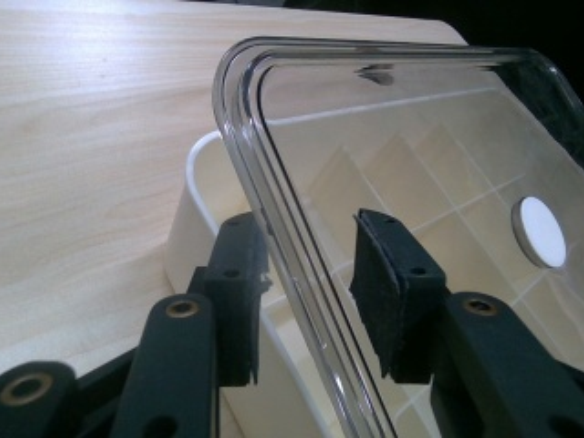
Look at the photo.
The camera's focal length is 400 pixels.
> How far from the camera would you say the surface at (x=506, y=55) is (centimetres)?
27.3 cm
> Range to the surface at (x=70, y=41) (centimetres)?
24.4 cm
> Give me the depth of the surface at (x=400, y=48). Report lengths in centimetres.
19.5 cm
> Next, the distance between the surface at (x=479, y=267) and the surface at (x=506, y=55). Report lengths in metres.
0.147 m
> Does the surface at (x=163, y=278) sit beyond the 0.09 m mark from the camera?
yep
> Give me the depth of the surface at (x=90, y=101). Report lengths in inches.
9.0 in
